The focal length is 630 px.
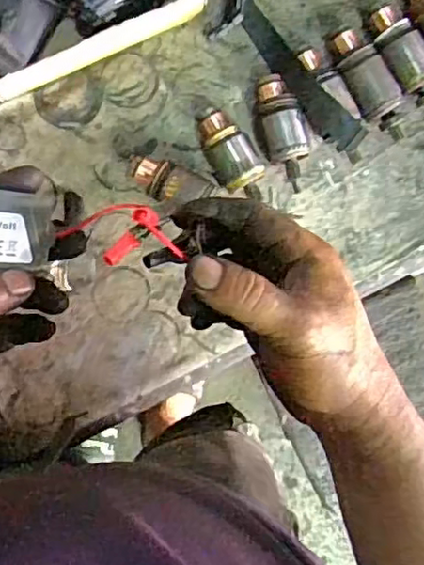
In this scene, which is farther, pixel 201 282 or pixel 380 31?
pixel 380 31

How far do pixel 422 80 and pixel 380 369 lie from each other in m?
0.513

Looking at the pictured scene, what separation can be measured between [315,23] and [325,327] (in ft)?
1.851

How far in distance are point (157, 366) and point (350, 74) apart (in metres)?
0.413

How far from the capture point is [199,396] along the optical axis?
49.75 inches

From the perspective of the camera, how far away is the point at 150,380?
75.6cm

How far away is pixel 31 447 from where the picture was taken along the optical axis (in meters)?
0.742

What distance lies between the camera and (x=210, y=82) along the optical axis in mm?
753

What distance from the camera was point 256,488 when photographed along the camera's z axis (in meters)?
0.575

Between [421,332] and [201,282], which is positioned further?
[421,332]

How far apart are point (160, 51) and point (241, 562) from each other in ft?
1.996

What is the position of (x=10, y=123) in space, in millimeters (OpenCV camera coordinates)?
(-238, -188, 735)

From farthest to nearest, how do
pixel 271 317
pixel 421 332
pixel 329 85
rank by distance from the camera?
1. pixel 421 332
2. pixel 329 85
3. pixel 271 317

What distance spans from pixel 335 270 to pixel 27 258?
0.536ft

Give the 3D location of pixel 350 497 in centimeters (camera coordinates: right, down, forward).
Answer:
(7.8, 12.1, 36.0)

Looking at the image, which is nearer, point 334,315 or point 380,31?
point 334,315

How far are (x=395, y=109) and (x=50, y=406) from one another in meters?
0.536

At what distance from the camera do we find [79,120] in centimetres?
74.3

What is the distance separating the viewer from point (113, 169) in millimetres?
744

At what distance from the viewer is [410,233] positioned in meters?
0.757

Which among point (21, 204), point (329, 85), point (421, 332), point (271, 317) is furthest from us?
point (421, 332)

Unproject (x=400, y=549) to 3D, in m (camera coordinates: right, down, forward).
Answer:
(0.099, 0.139, 0.336)

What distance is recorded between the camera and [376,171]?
773mm
